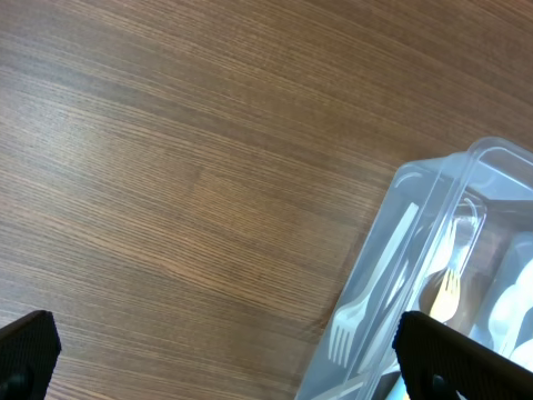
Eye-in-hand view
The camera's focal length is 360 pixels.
Question: how far r the fingers from the container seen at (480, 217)
Use inches. Reply in plain English.
Answer: It measures 14.4 in.

Question: how far is the white fork off the gripper centerline, left or right (inches)? Reply in plain English.
Answer: 4.5 in right to line up with the white fork.

Question: what is distance of the white fork to the camera
Use inches. Reply in plain English.
Answer: About 13.7 in.

